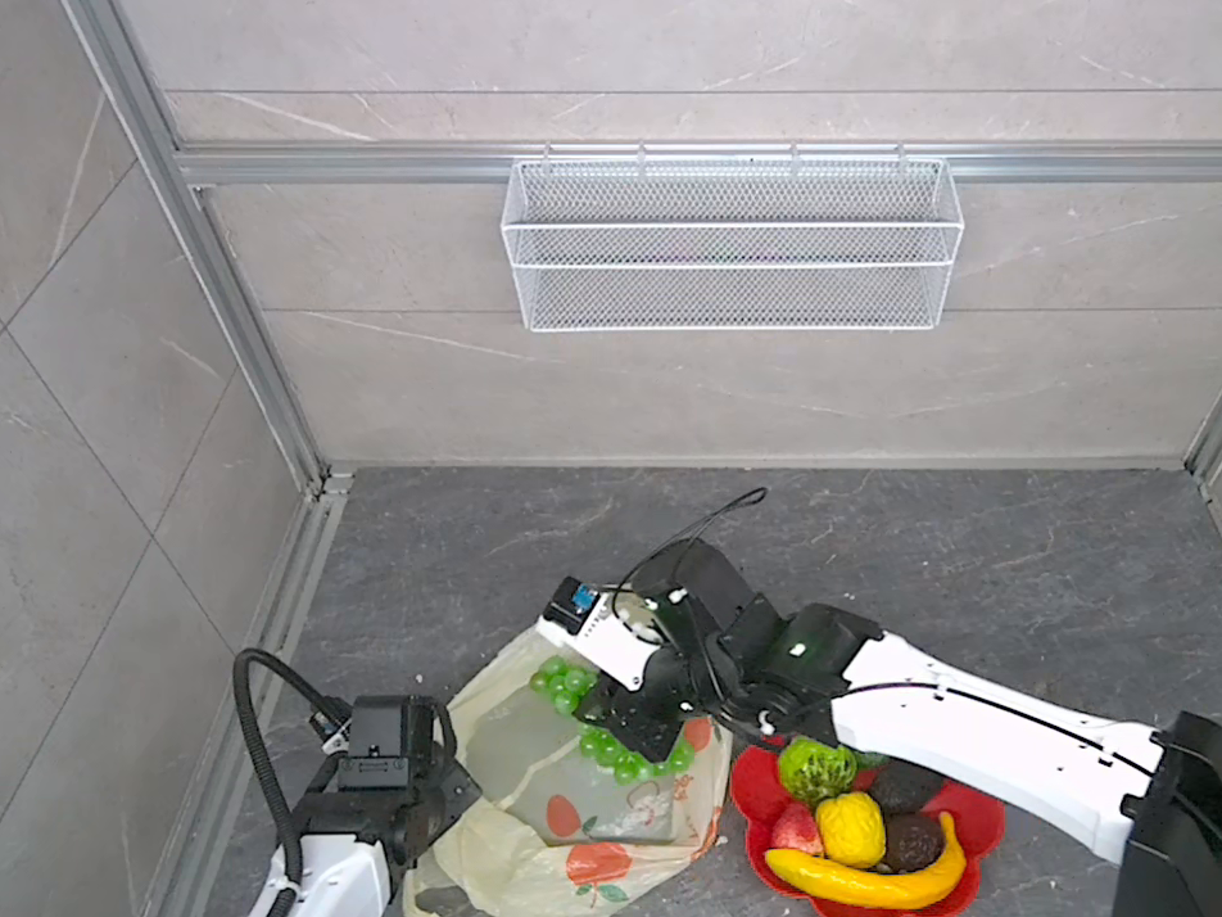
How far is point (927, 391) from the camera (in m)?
1.18
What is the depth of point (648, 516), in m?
1.18
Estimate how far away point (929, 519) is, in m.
1.18
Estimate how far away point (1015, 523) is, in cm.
117.9
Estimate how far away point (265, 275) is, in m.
1.05
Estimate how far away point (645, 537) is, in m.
1.16
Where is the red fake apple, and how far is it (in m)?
(795, 829), 0.863 m
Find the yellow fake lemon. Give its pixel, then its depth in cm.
(851, 827), 85.8 cm
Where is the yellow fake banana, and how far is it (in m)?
(904, 891), 0.812 m
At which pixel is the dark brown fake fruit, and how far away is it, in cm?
(913, 841), 85.2 cm
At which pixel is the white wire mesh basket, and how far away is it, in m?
(641, 236), 0.921 m
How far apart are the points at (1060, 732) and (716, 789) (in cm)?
41.2
